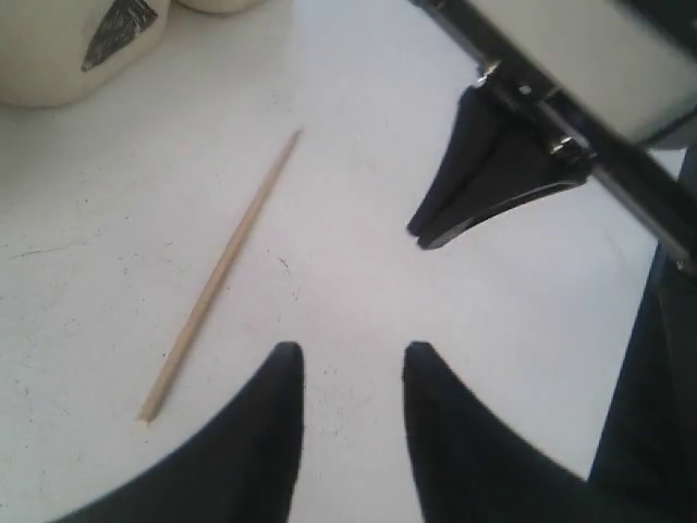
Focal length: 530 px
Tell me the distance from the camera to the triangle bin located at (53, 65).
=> approx. 33.3 cm
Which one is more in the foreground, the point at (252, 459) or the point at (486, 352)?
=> the point at (252, 459)
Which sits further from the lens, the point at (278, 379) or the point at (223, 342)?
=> the point at (223, 342)
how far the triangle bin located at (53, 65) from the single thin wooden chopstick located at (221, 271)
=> approx. 16.2 cm
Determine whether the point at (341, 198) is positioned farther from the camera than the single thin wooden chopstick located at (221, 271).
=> yep
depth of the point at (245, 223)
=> approx. 37.7 cm
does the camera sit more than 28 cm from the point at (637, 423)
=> yep
